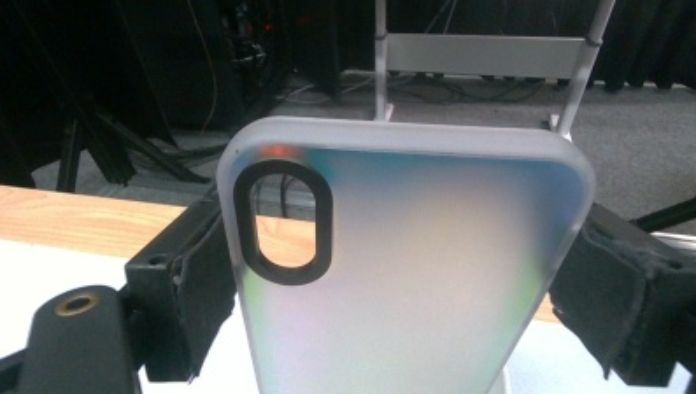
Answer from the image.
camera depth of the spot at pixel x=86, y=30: 1.18 m
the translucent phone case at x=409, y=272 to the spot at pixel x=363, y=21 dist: 1.89 m
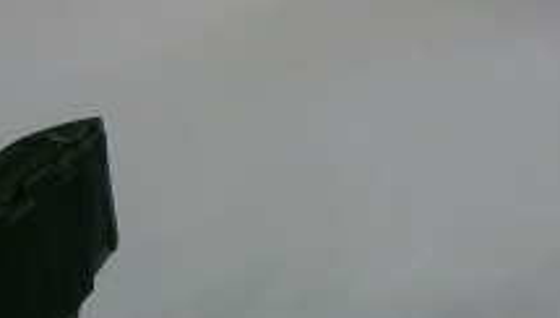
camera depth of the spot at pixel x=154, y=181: 0.24 m
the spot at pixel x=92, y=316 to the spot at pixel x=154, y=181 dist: 0.06 m
